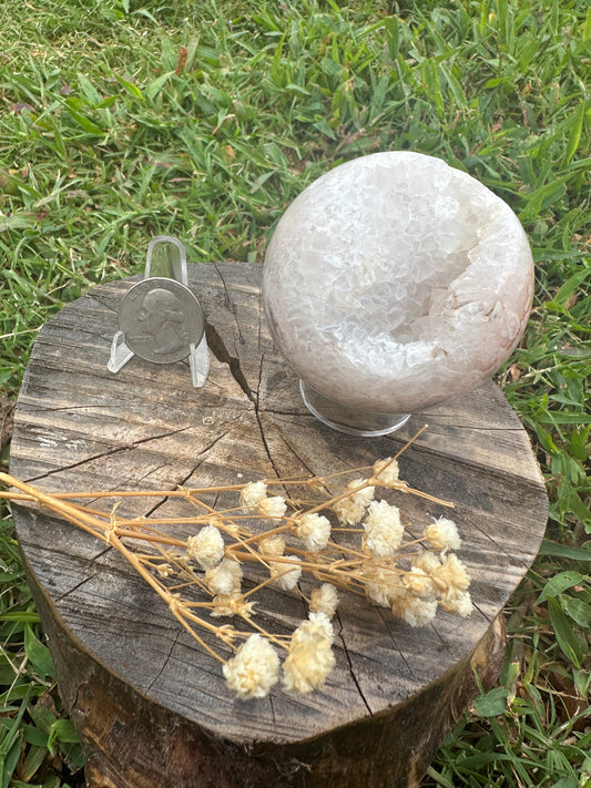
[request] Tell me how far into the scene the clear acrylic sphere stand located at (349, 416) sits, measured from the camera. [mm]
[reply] 293
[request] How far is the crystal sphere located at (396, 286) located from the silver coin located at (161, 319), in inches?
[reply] 2.9
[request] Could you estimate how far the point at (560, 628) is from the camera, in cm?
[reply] 32.5
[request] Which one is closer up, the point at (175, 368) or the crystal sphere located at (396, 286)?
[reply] crystal sphere located at (396, 286)
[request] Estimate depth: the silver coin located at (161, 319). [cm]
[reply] 29.2
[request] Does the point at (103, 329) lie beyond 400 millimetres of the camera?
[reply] No
